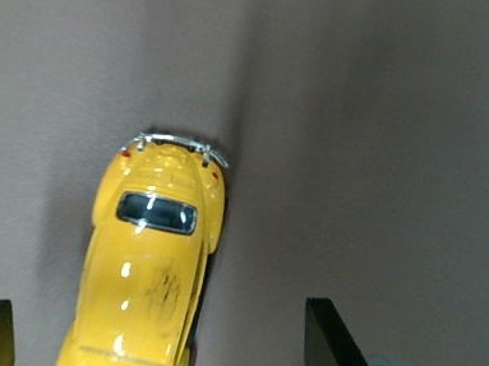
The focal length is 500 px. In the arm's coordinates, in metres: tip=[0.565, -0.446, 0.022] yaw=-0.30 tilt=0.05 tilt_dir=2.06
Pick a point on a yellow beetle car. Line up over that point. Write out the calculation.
Yellow beetle car: pixel (157, 214)
Spot straight below the gripper: (160, 306)
Offset right in the picture ≈ -0.001 m
Offset up in the picture ≈ 0.030 m
Picture right, in the arm's axes = (cos(yaw), sin(yaw)) = (cos(-0.30), sin(-0.30)) = (0.955, -0.296)
Picture up, in the arm's axes = (-sin(yaw), cos(yaw)) = (0.296, 0.955)
Move = offset right × picture right + offset up × picture up = -0.001 × (0.955, -0.296) + 0.030 × (0.296, 0.955) = (0.008, 0.029) m
Target = tip + move = (0.565, -0.446) + (0.008, 0.029) = (0.573, -0.417) m
Length of the move = √(0.008² + 0.029²) = 0.030 m
Lined up before the move (within 0.02 m)? 0.030 ≥ 0.02, so no
